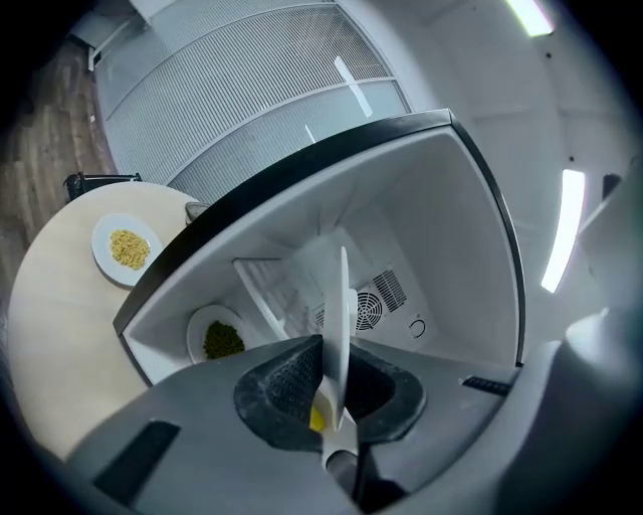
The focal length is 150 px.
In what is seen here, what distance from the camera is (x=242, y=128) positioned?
731mm

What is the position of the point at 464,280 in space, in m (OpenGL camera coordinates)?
(0.199, -0.030, -0.168)

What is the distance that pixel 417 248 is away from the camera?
23.9cm

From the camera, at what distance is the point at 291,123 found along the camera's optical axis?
80.0cm

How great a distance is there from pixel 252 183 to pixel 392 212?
9.23 inches

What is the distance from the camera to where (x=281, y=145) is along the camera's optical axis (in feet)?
2.77

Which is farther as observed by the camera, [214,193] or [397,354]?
[214,193]

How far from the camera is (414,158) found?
116 millimetres

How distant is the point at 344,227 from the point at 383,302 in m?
0.17

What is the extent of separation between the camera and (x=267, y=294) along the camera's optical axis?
0.465 ft

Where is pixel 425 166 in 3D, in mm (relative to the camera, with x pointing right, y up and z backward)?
(110, 100, -130)

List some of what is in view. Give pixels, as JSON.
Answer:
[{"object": "round beige table", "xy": [60, 331]}]

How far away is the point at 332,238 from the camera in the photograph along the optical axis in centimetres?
28.6

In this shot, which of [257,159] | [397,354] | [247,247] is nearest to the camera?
[397,354]

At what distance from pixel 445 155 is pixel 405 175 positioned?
55mm

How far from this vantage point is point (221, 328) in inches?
8.85

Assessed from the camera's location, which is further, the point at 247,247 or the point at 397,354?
the point at 247,247

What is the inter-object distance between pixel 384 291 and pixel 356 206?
0.605 ft
